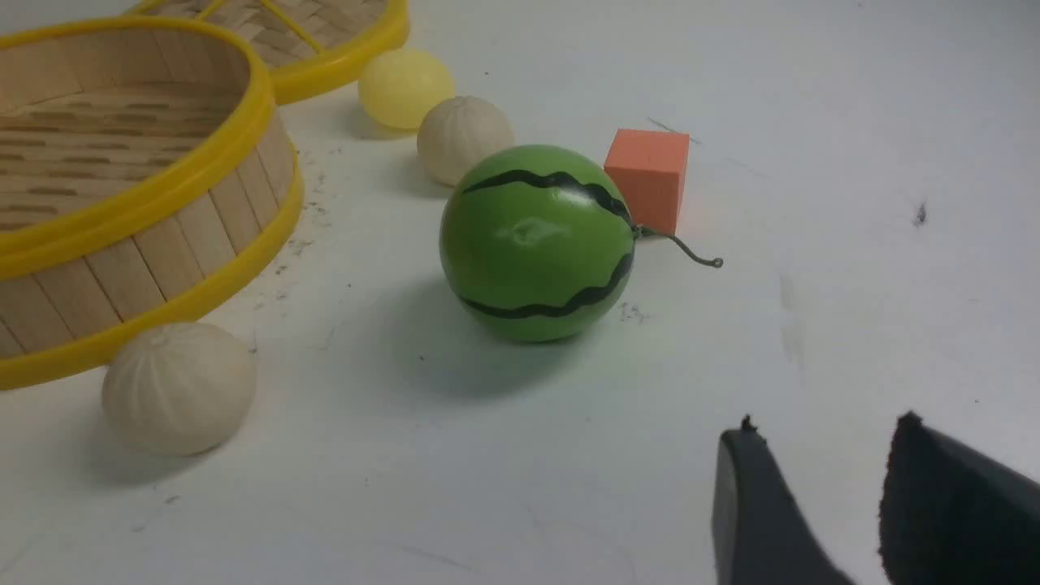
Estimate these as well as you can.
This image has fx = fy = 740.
Tell me how wide the green ball is. Use cm. Round it.
=> 7 cm
How far away does the green ball sit from the point where this was shot in cm? Round it.
=> The green ball sits about 25 cm away.
